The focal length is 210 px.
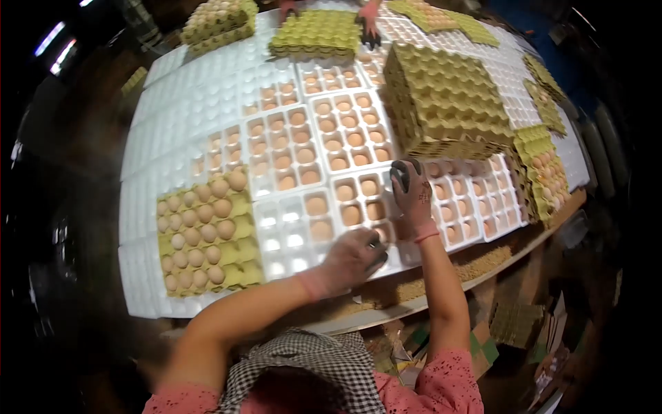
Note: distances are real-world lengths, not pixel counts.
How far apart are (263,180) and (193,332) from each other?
40.7cm

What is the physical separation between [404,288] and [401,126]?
497 mm

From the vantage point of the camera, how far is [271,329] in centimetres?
53.2

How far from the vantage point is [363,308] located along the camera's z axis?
0.59 metres

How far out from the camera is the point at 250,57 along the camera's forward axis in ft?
2.03

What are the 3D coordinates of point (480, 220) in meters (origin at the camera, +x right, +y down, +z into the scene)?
(0.418, 0.045, 0.441)

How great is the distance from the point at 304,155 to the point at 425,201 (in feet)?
1.02

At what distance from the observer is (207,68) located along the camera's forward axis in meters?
0.63

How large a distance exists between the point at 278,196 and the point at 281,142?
17.8 cm

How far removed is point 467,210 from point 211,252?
654 millimetres

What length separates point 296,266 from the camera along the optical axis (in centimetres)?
49.7

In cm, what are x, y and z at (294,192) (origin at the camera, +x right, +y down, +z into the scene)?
(-6.3, -2.6, 47.8)

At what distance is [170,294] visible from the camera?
0.41 metres

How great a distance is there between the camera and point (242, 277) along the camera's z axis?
419 mm

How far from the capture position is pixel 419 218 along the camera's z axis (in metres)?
0.36

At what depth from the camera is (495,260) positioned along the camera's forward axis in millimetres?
521

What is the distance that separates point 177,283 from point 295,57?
0.78m

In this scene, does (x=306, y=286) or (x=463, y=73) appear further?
(x=463, y=73)

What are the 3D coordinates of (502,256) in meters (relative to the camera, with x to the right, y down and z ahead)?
(0.646, 0.188, 0.530)
